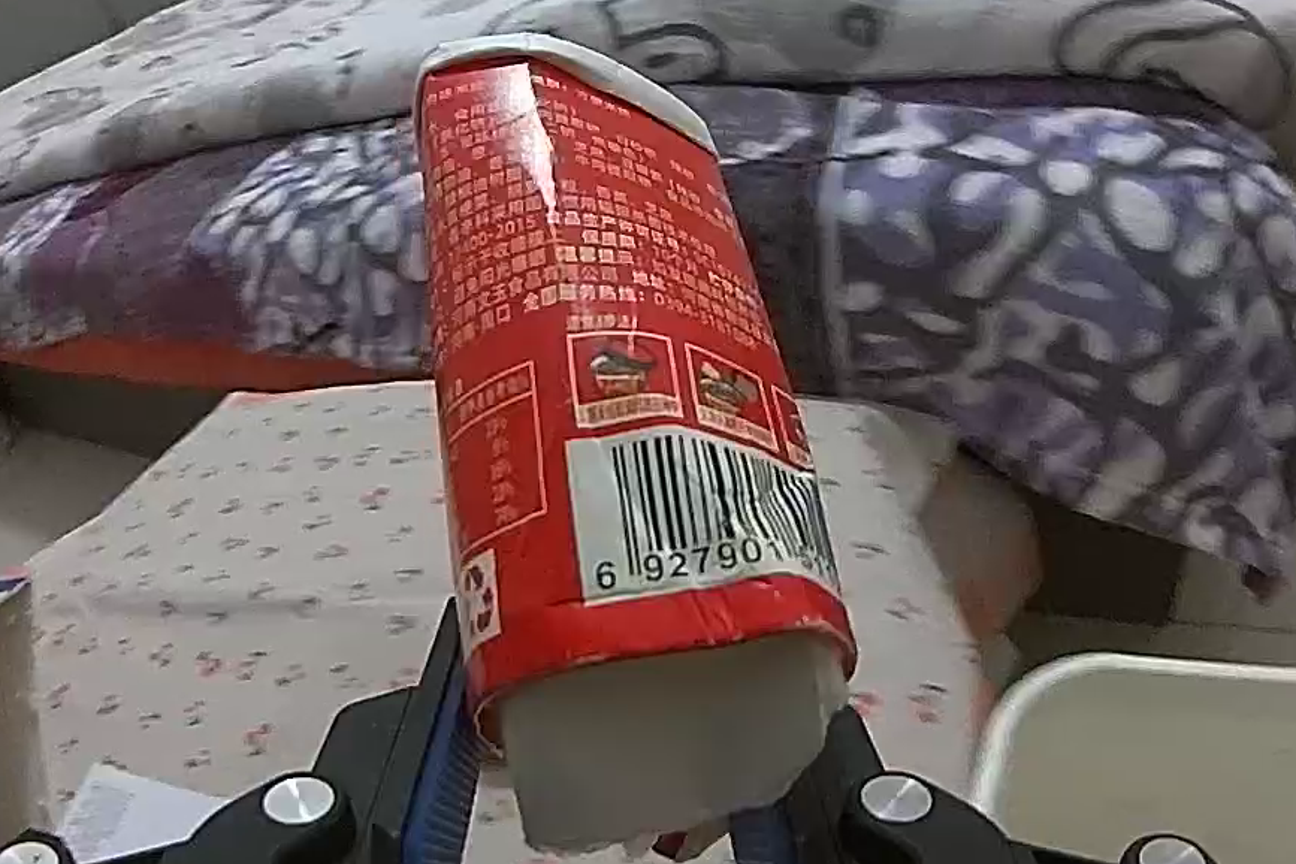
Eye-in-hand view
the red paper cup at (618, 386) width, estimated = 3.7 centimetres
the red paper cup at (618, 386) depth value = 8.6 centimetres
